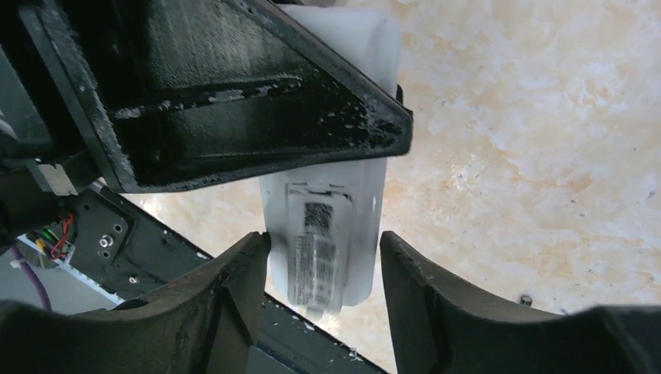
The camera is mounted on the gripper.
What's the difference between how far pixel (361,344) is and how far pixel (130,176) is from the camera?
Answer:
around 283 millimeters
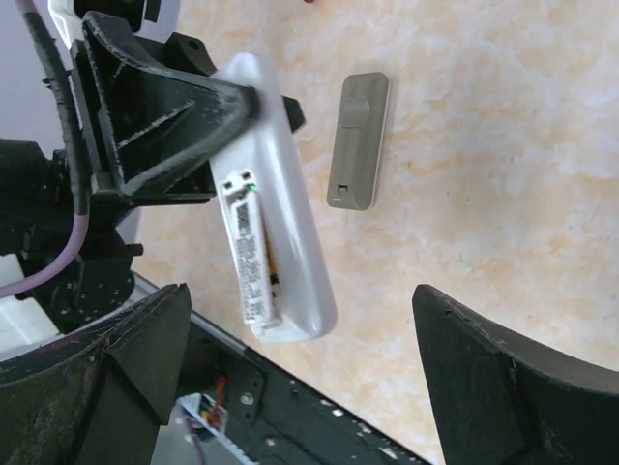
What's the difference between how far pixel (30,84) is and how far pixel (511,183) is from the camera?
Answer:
around 241 millimeters
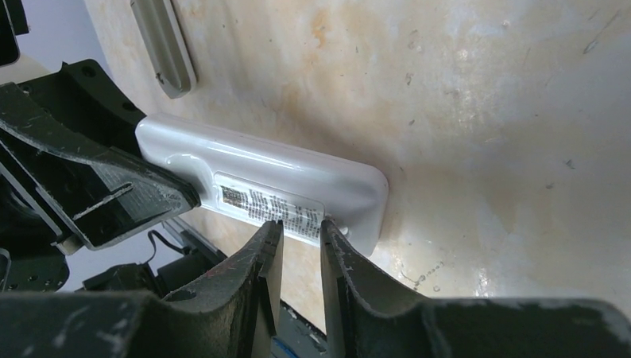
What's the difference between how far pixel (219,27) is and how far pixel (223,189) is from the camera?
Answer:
around 54 millimeters
